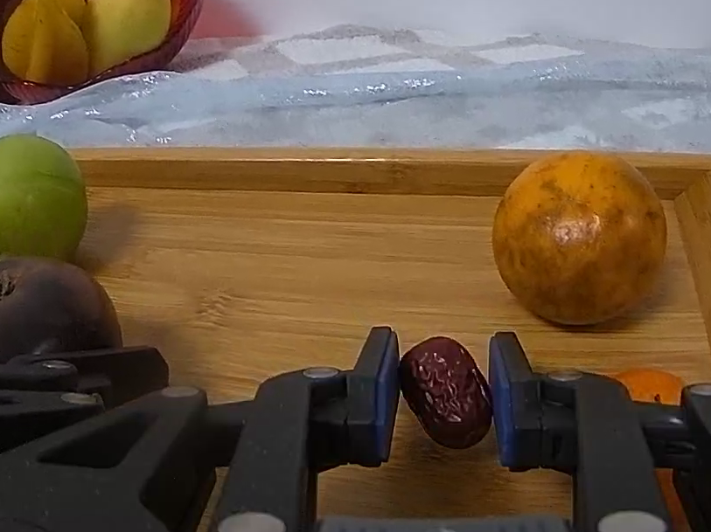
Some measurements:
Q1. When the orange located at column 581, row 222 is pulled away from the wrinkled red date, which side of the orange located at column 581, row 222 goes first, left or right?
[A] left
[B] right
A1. [B] right

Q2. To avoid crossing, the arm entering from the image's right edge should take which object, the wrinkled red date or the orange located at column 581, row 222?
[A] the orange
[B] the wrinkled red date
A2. [A] the orange

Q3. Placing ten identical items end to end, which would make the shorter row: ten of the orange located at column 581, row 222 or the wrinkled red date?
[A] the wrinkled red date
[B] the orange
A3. [A] the wrinkled red date

